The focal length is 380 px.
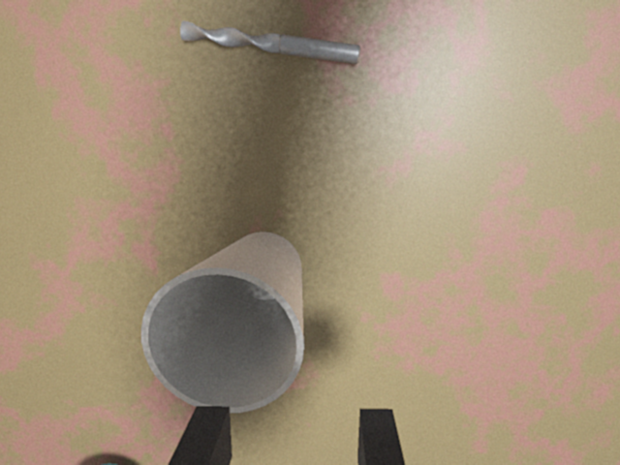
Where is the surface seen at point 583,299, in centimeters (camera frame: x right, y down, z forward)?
(18.8, 4.6, 25.3)

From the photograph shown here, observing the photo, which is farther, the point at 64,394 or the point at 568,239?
the point at 64,394

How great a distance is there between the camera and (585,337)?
26.0cm

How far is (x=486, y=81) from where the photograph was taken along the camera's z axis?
0.733 feet

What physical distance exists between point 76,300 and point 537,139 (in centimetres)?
32.9

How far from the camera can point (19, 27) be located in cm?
23.8

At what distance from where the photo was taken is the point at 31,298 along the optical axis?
0.940ft

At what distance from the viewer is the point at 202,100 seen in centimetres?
24.0

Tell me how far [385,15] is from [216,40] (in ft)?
0.320

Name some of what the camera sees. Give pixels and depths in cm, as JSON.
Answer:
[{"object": "cup", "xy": [230, 325], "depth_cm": 23.4}]

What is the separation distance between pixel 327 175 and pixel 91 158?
6.01 inches

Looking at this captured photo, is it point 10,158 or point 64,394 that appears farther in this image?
point 64,394

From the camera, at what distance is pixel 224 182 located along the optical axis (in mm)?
253

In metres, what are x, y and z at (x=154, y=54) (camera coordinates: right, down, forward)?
(-0.093, -0.106, 0.236)

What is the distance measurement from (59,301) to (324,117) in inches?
8.97

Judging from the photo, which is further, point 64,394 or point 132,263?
point 64,394

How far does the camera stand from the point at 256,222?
0.258 m

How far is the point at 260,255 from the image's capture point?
7.71 inches
